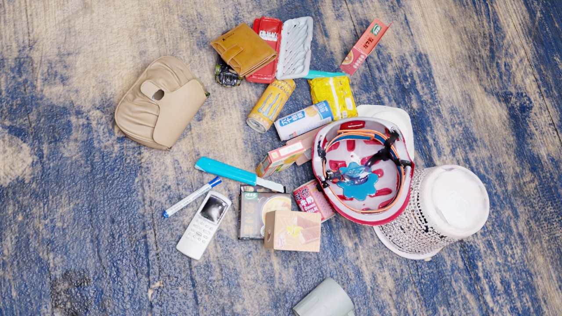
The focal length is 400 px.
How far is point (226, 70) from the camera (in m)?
0.961
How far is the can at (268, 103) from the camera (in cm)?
96.3
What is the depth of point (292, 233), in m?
0.788
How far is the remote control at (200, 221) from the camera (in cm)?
87.3
